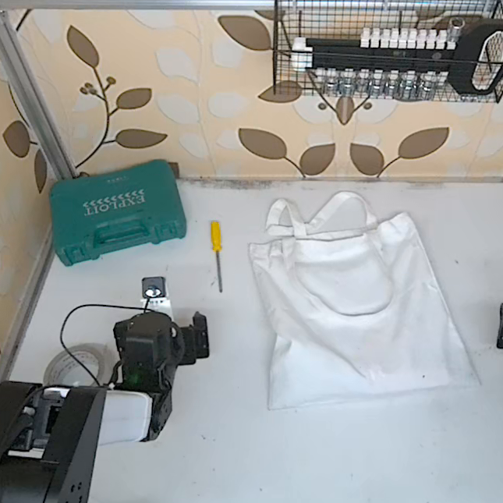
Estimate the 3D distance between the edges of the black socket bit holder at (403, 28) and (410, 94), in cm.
10.2
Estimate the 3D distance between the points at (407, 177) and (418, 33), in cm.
46.0
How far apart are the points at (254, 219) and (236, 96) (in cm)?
24.3
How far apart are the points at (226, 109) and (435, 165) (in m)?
0.453
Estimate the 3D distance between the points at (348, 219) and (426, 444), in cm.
45.9
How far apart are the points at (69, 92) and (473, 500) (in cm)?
99.2
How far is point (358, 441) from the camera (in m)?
0.889
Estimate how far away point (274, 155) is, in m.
1.218
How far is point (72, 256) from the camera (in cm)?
107.0
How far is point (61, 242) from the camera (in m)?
1.067
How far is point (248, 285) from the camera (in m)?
1.062
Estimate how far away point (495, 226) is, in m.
1.174
